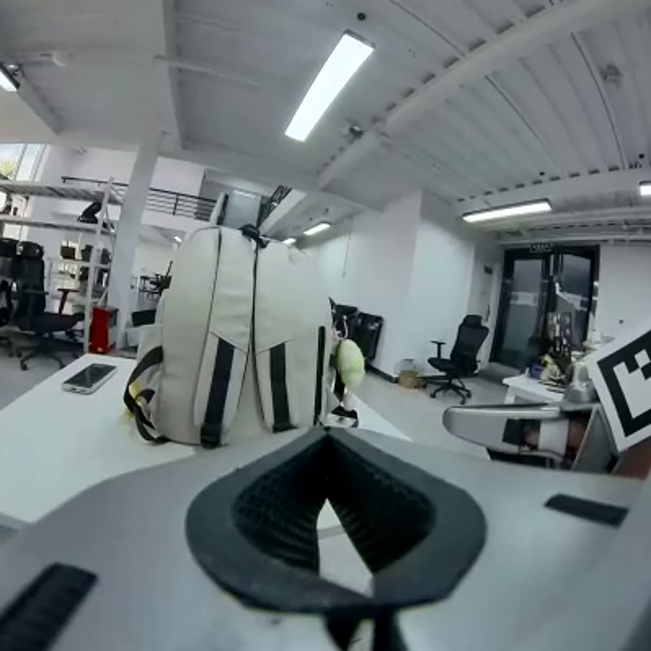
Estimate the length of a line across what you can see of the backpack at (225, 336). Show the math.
Real span ≈ 32.9 cm
Edge pixels: (146, 330), (332, 346)
Apparent span = √((332 − 146)² + (346 − 330)²) = 187 px
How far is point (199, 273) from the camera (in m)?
0.40
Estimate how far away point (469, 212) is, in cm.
302.0
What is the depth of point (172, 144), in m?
2.55
